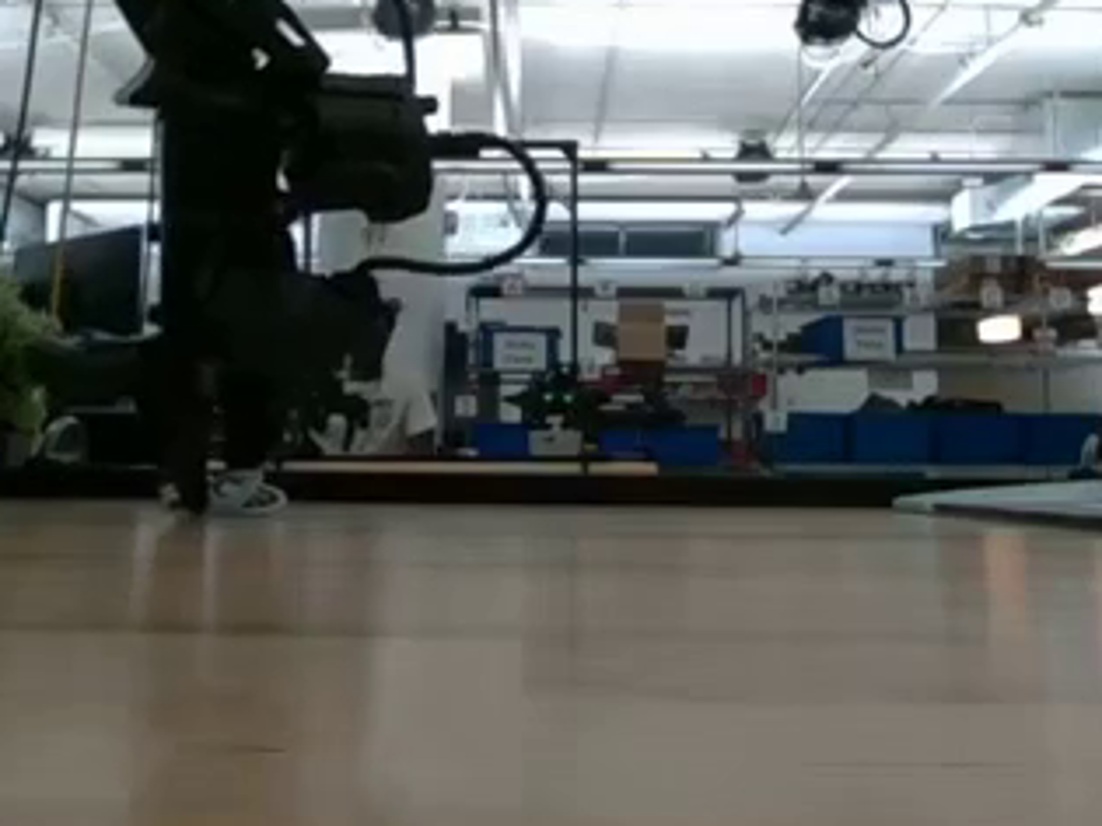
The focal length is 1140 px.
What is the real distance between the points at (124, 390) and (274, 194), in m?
0.119
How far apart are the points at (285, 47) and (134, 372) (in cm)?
16.8
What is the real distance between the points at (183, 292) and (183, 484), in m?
0.101
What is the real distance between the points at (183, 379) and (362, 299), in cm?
9.2
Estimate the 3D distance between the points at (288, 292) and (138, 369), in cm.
7.6
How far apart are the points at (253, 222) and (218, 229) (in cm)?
1.7
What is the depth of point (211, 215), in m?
0.543
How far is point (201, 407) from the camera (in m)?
0.544
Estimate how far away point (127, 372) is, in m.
0.508
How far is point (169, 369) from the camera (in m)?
0.531
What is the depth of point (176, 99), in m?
0.527
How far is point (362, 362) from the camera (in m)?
0.611
